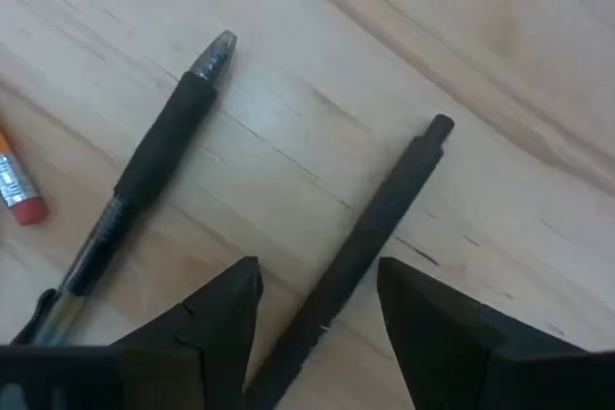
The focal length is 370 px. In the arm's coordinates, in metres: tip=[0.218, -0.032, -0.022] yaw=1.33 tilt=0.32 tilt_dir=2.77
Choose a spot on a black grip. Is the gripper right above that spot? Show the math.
Black grip: pixel (150, 169)
Where the gripper would land: (318, 270)
Error right in the picture ≈ -0.047 m
Error up in the picture ≈ 0.030 m
Picture right, in the arm's axes = (cos(yaw), sin(yaw)) = (cos(1.33), sin(1.33)) = (0.238, 0.971)
Picture up, in the arm's axes = (-sin(yaw), cos(yaw)) = (-0.971, 0.238)
Move = error right × picture right + error up × picture up = -0.047 × (0.238, 0.971) + 0.030 × (-0.971, 0.238) = (-0.040, -0.038) m
New position = tip + move = (0.218, -0.032) + (-0.040, -0.038) = (0.178, -0.070) m
Length of the move = √((-0.040)² + (-0.038)²) = 0.055 m
Lined up (within 0.02 m)? 0.055 ≥ 0.02, so no
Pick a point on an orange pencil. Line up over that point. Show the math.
Orange pencil: pixel (22, 198)
Where the gripper would land: (318, 270)
Error right in the picture ≈ -0.082 m
Error up in the picture ≈ 0.021 m
Picture right, in the arm's axes = (cos(yaw), sin(yaw)) = (cos(1.33), sin(1.33)) = (0.238, 0.971)
Picture up, in the arm's axes = (-sin(yaw), cos(yaw)) = (-0.971, 0.238)
Move = error right × picture right + error up × picture up = -0.082 × (0.238, 0.971) + 0.021 × (-0.971, 0.238) = (-0.040, -0.075) m
New position = tip + move = (0.218, -0.032) + (-0.040, -0.075) = (0.178, -0.107) m
Length of the move = √((-0.040)² + (-0.075)²) = 0.085 m
Lined up to begin with (within 0.02 m)? 0.085 ≥ 0.02, so no
